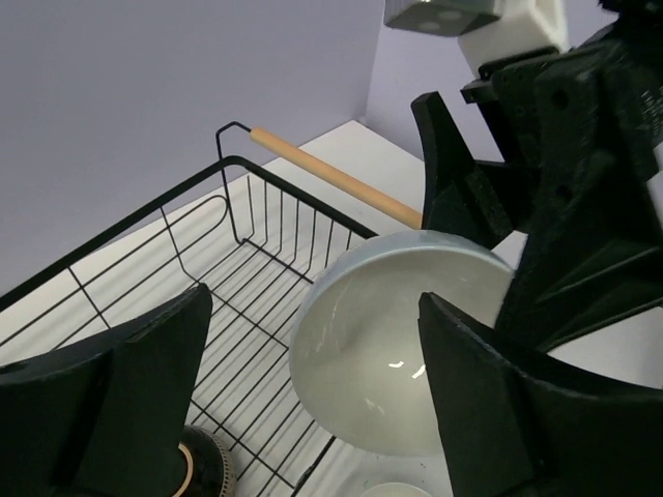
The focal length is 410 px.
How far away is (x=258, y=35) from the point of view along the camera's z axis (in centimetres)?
57.7

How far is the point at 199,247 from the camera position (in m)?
0.611

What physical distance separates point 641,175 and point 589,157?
0.020 metres

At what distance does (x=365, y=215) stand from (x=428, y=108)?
48.2 centimetres

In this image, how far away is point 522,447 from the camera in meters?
0.069

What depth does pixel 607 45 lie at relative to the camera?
12.5 cm

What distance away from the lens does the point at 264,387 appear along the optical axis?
486mm

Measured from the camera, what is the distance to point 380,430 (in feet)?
0.690

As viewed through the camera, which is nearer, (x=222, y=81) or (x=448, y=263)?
(x=448, y=263)

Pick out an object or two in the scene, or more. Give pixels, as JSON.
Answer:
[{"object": "rack", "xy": [249, 207]}]

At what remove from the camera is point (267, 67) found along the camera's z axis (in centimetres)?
62.4

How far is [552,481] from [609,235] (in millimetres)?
125

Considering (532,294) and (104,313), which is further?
(104,313)

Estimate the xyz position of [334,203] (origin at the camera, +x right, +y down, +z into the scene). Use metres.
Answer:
(0.007, -0.083, 0.708)

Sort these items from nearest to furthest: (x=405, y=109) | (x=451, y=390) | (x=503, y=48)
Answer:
(x=451, y=390) → (x=503, y=48) → (x=405, y=109)

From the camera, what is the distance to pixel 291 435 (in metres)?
0.455

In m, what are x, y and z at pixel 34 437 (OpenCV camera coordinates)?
(-0.046, 0.029, 0.062)

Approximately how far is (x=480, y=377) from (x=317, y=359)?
0.121m
